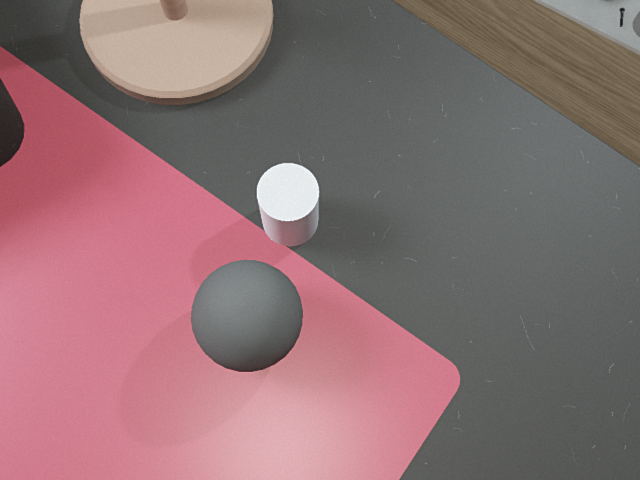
- quick q: pixel column 195, row 74 farther from cam than pixel column 226, row 347? (Y/N)
- Y
- quick q: the cylinder near column 288, row 204 farther from cam than pixel column 98, row 49? (Y/N)
- N
- quick q: pixel column 157, row 46 farther from cam than the ball near column 247, row 315? (Y/N)
- Y
